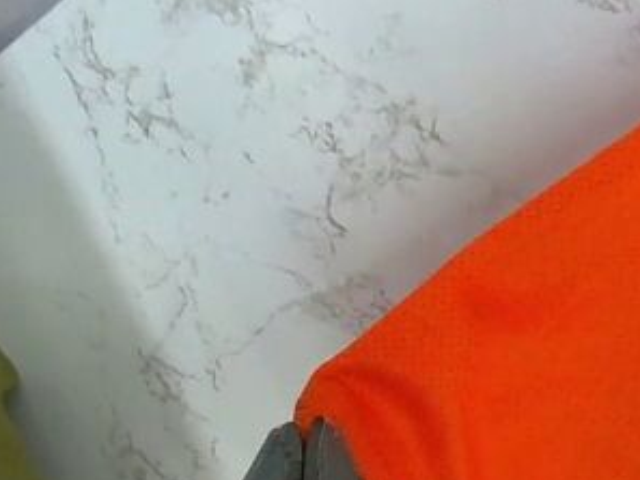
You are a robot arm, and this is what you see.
In this photo, of the spot at pixel (520, 123) and the spot at pixel (91, 24), the one closer to the camera is the spot at pixel (520, 123).
The spot at pixel (589, 308) appears at a camera distance of 19.6 cm.
By my estimate, the spot at pixel (190, 227) is 25.4 cm from the camera.
Of the spot at pixel (311, 190) and the spot at pixel (634, 317), the camera is closer to the spot at pixel (634, 317).
